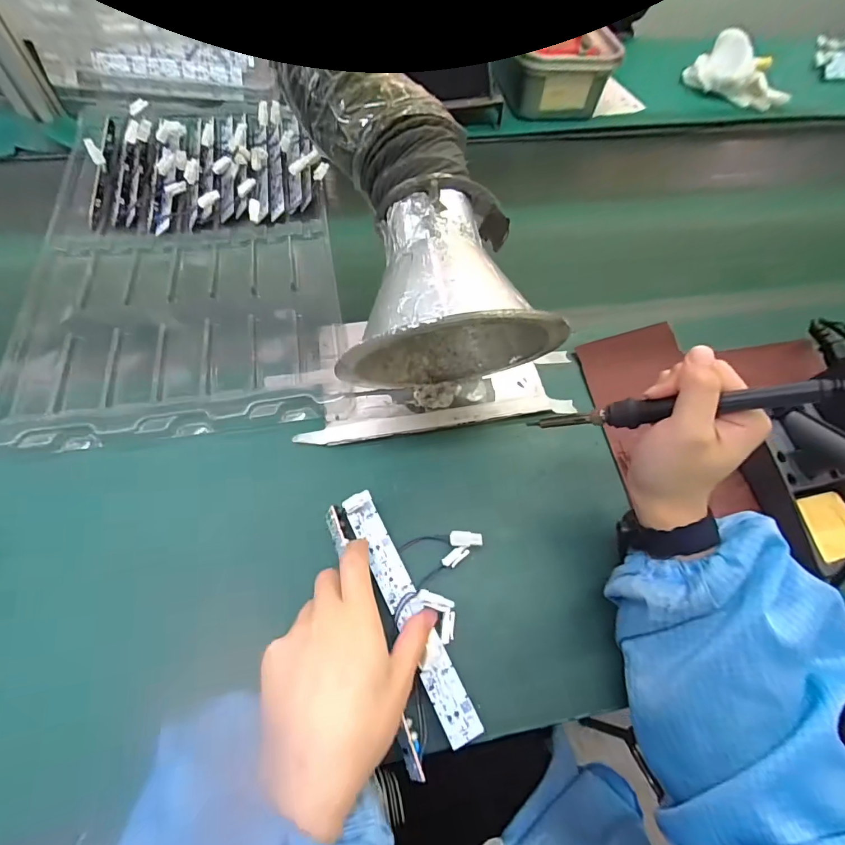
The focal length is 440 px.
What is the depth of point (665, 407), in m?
0.289
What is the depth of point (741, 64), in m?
0.775
